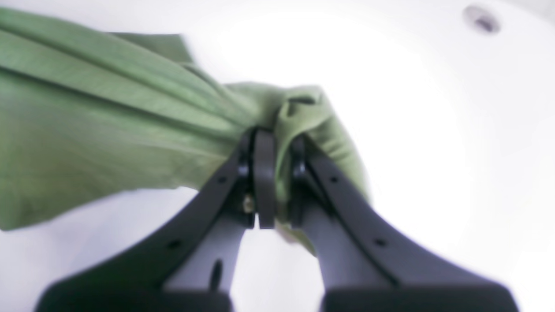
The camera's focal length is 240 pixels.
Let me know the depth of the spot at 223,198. 7.3cm.
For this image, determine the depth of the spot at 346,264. 6.4cm.
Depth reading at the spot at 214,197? 7.4cm.
